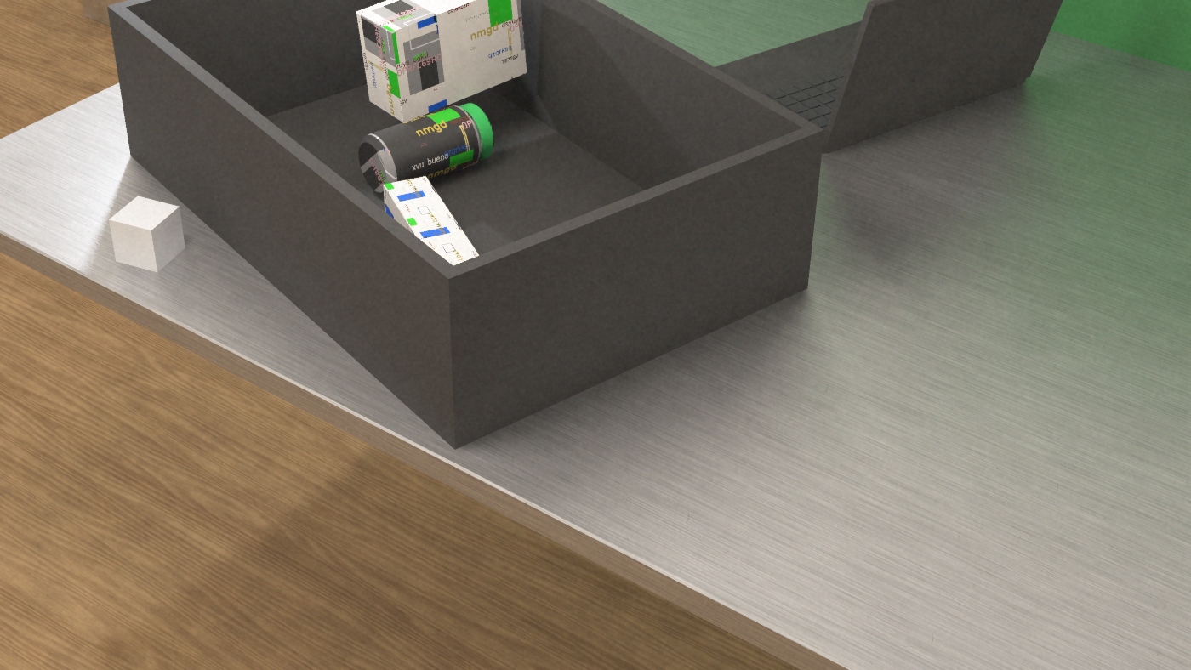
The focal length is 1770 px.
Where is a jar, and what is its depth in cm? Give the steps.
Position in the image: (426, 146)
Endpoints: (361, 170), (491, 126)
Size in pixels = √((491 - 361)² + (170 - 126)²) = 137 px
Actual size ≈ 13.9 cm
Distance = focal length · actual size / size in pixels = 1770 · 13.9 / 137 = 179.6 cm
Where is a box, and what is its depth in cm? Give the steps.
Position in the image: (438, 51)
Endpoints: (365, 66), (523, 42)
Size in pixels = √((523 - 365)² + (66 - 42)²) = 160 px
Actual size ≈ 16.6 cm
Distance = focal length · actual size / size in pixels = 1770 · 16.6 / 160 = 183.6 cm
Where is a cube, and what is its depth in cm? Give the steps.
Position in the image: (147, 234)
Endpoints: (142, 197), (152, 271)
Size in pixels = √((152 - 142)² + (271 - 197)²) = 75 px
Actual size ≈ 7.2 cm
Distance = focal length · actual size / size in pixels = 1770 · 7.2 / 75 = 169.9 cm
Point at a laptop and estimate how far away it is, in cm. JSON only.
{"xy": [901, 64], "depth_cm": 182.9}
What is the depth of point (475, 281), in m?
1.381
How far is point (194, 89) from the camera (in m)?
1.638
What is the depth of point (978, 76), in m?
1.938
